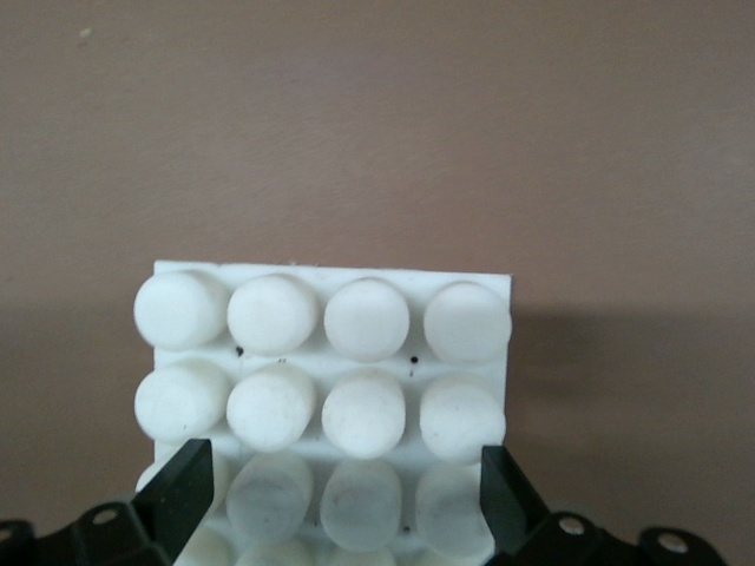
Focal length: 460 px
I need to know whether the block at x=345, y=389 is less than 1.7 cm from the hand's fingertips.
No

